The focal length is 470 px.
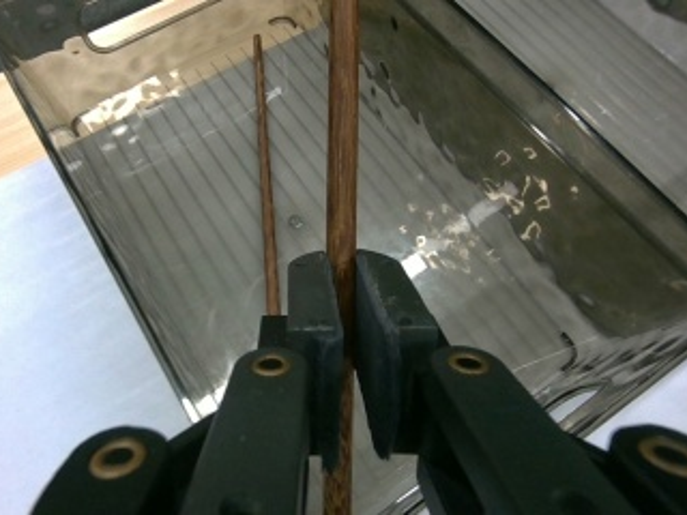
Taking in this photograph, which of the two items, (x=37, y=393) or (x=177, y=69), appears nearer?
(x=37, y=393)

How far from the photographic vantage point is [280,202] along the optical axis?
0.782 feet

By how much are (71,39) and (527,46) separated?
25.5 cm

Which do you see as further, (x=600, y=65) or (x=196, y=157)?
(x=600, y=65)

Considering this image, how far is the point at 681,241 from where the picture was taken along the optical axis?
163 millimetres

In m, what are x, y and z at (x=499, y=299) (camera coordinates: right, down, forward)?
(0.073, 0.020, 0.228)

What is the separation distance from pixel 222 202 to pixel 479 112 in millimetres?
129

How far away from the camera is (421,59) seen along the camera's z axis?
213mm

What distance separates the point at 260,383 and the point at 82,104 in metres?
0.250

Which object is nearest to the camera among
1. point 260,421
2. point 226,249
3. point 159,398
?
point 260,421

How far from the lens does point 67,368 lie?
0.201 meters

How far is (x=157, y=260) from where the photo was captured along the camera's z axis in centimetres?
22.2

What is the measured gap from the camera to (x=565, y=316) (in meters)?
0.227

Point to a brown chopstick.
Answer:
(342, 140)

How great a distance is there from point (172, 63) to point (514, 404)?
0.272 m

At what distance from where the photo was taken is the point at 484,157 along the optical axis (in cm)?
21.2

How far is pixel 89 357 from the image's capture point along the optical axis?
204 millimetres

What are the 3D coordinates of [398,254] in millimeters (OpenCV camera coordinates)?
(26, -2, 232)
